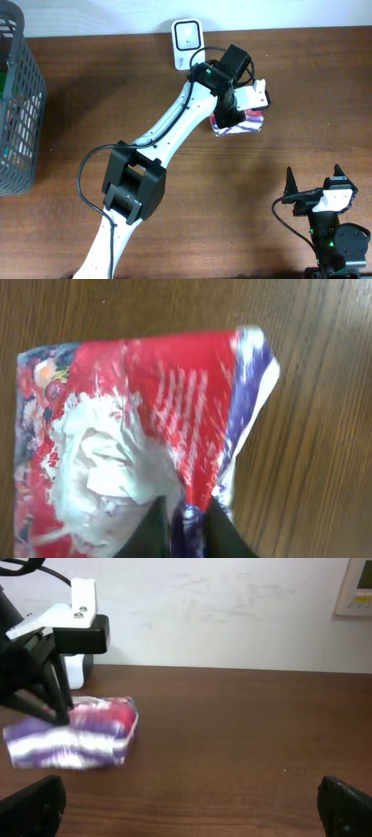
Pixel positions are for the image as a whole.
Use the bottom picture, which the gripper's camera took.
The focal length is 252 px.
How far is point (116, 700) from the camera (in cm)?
35.2
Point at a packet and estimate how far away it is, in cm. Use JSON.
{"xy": [75, 742], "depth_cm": 28.0}
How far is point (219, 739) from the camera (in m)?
0.387
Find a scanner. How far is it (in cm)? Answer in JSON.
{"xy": [81, 666], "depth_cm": 49.1}
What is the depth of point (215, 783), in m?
0.311
